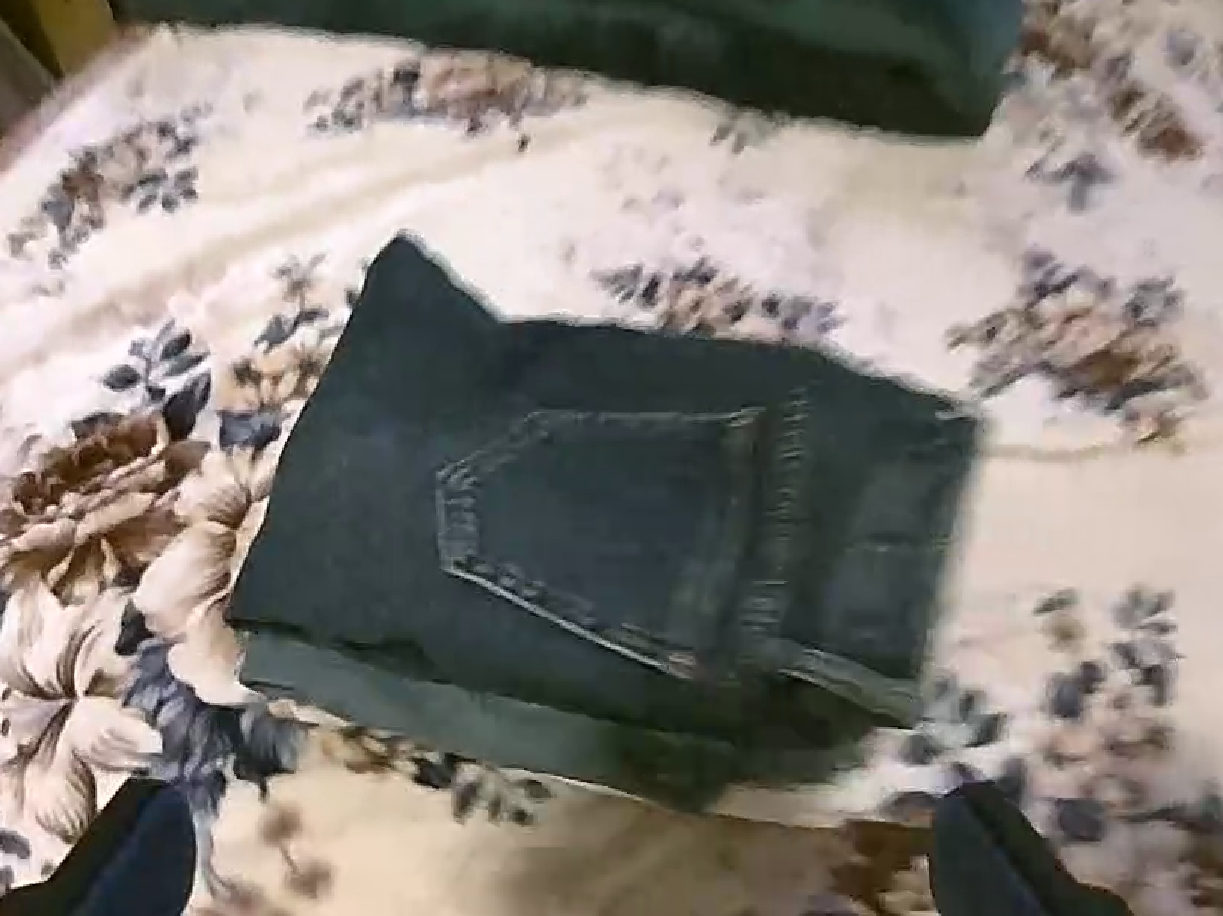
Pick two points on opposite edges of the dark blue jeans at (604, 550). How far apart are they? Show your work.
True size ≈ 20.5 cm
Edges: (544, 773), (665, 330)
Size in the image = √((665 - 544)² + (773 - 330)²) = 459 px
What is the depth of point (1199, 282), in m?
0.67
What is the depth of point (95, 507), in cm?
53.5
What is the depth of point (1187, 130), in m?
0.77
